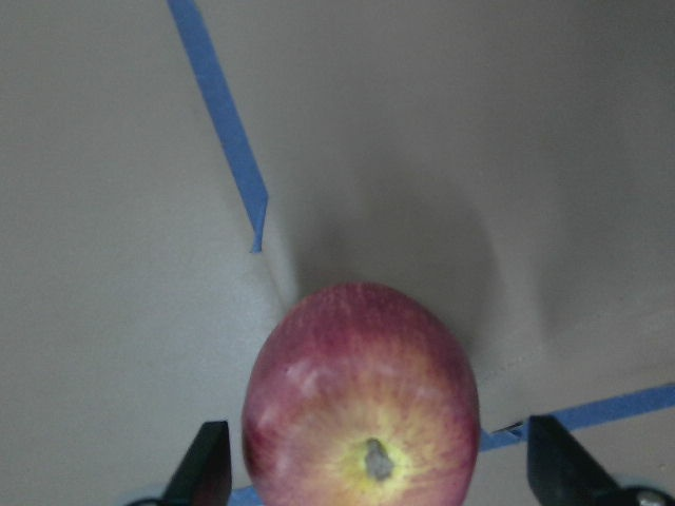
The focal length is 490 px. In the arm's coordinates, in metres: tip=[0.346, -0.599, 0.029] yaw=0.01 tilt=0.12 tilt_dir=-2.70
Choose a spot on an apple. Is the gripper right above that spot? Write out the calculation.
Apple: pixel (360, 416)
Where the gripper would land: (375, 429)
Error right in the picture: about -0.003 m
Error up in the picture: about 0.020 m
Picture right, in the arm's axes = (cos(yaw), sin(yaw)) = (cos(0.01), sin(0.01)) = (1.000, 0.010)
Picture up, in the arm's axes = (-sin(yaw), cos(yaw)) = (-0.010, 1.000)
Move = error right * picture right + error up * picture up = -0.003 * (1.000, 0.010) + 0.020 * (-0.010, 1.000) = (-0.003, 0.020) m
New position = tip + move = (0.346, -0.599) + (-0.003, 0.020) = (0.343, -0.579) m
Distance to move = sqrt((-0.003)^2 + 0.020^2) = 0.02022 m
Lined up (within 0.02 m)? 0.02022 >= 0.02, so no
